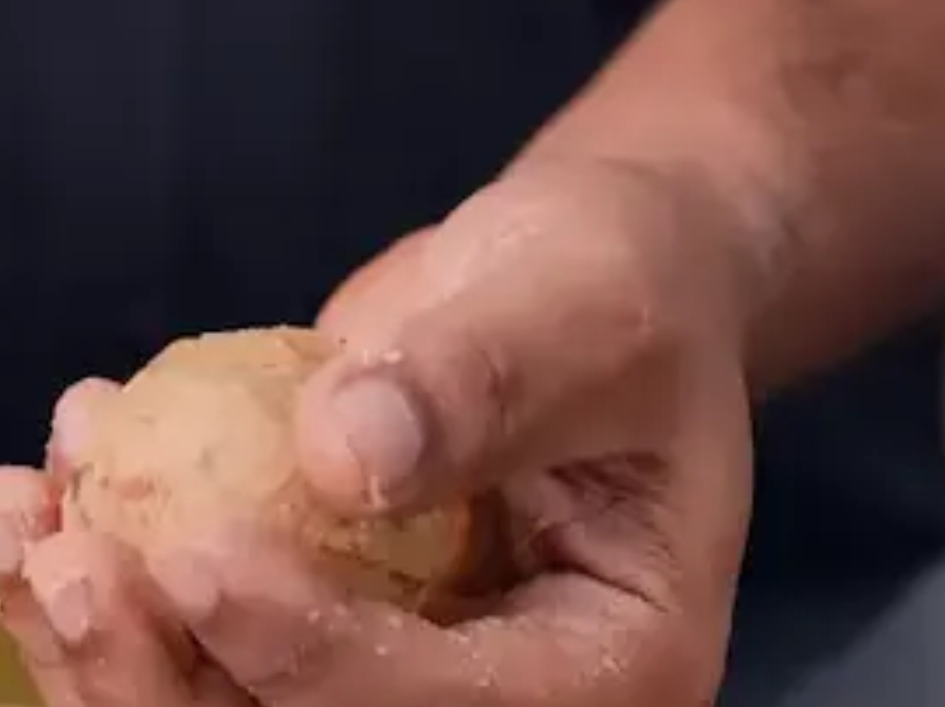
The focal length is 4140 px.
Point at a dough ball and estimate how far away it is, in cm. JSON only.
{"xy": [250, 470], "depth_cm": 57.7}
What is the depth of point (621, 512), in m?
0.607
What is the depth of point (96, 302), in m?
0.819
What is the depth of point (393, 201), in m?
0.814
